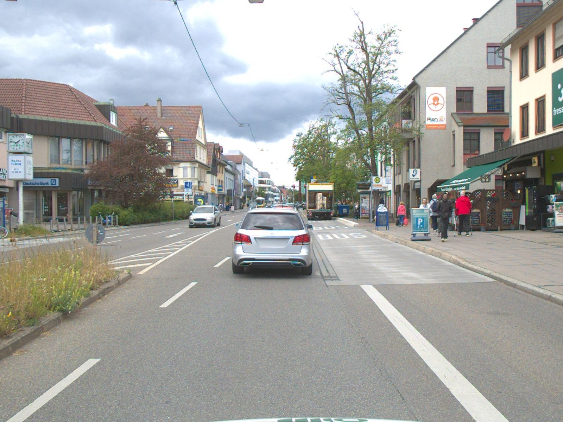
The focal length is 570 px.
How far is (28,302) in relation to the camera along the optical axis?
22.3 ft

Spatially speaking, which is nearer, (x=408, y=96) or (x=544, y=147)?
(x=544, y=147)

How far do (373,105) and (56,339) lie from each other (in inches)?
1453

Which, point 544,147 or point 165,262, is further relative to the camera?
point 544,147

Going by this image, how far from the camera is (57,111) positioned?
160 ft

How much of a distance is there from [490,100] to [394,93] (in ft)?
24.2

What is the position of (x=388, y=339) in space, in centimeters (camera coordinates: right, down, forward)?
(125, 144, 663)

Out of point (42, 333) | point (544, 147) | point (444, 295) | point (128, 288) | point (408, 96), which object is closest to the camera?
point (42, 333)

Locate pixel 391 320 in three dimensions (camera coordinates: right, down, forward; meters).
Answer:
(1.51, 1.43, 7.74)

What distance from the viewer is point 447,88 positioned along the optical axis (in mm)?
42503

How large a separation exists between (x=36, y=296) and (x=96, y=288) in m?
2.64

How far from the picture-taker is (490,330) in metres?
7.07

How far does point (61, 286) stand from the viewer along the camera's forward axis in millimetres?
8085

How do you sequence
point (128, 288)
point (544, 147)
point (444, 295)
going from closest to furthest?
point (444, 295) < point (128, 288) < point (544, 147)

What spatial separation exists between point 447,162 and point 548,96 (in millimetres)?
15614

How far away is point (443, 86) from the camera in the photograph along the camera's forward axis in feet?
140

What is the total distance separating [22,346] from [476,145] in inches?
1558

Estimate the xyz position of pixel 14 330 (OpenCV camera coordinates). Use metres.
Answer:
(-2.90, 1.24, 6.24)

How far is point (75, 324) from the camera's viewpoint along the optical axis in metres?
7.38

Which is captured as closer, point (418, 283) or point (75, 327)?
point (75, 327)

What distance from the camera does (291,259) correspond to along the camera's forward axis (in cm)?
1178

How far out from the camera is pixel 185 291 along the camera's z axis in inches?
402

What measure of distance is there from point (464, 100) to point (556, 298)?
3615 cm
